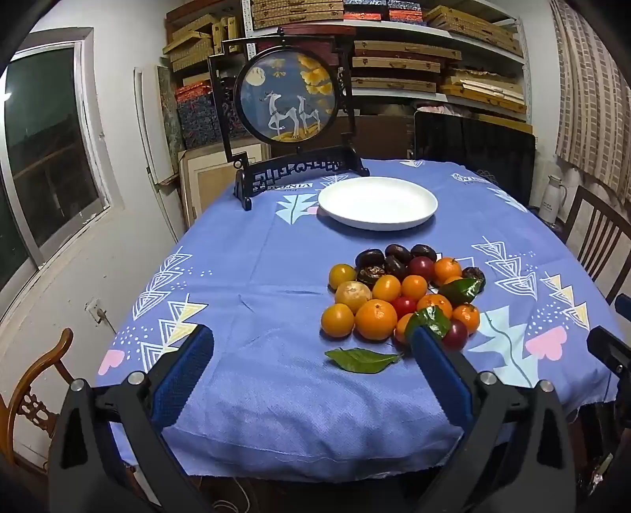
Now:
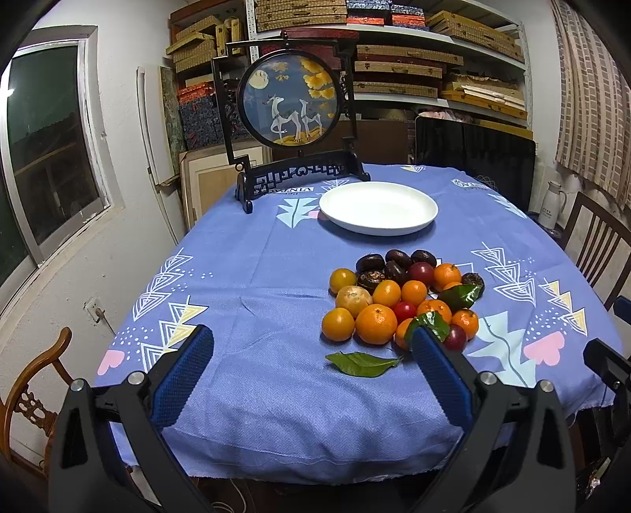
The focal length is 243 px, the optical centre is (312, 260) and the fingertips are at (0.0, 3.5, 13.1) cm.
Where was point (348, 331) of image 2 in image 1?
[347, 327]
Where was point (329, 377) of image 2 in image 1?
[329, 373]
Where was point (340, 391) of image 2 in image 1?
[341, 388]
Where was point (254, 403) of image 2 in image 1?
[254, 401]
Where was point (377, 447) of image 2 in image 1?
[378, 444]
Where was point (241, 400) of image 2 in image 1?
[241, 398]
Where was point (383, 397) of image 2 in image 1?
[383, 394]
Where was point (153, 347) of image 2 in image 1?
[153, 346]
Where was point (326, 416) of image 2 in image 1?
[326, 414]
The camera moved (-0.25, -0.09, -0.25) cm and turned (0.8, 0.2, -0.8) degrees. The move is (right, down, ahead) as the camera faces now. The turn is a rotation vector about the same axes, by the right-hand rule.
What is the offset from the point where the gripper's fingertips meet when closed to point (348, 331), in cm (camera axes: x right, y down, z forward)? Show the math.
Match in image 1: (347, 327)
Lens distortion: small
Corrected for the turn = (347, 327) rotated by (-0.8, -0.2, 0.8) degrees = (345, 331)
Parallax in x = 345 - 348 = -3 px, too small to triangulate
Depth by eye ~ 25.5 cm
Right of the camera ~ 3.9 cm
Down from the camera ~ 7.8 cm
From the fingertips = (right, down, depth) - fingertips = (3.9, 7.8, 25.5) - (0.0, 3.5, 13.1) = (3.9, 4.3, 12.4) cm
Between the fingers? no
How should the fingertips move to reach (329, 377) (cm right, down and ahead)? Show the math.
Match in image 1: (329, 373)
Lens distortion: small
Corrected for the turn = (329, 373) rotated by (-0.8, -0.2, 0.8) degrees = (327, 377)
Parallax in x = 327 - 329 = -2 px, too small to triangulate
Depth by eye ~ 21.7 cm
Right of the camera ~ 1.7 cm
Down from the camera ~ 11.4 cm
From the fingertips = (right, down, depth) - fingertips = (1.7, 11.4, 21.7) - (0.0, 3.5, 13.1) = (1.7, 7.9, 8.6) cm
Between the fingers? no
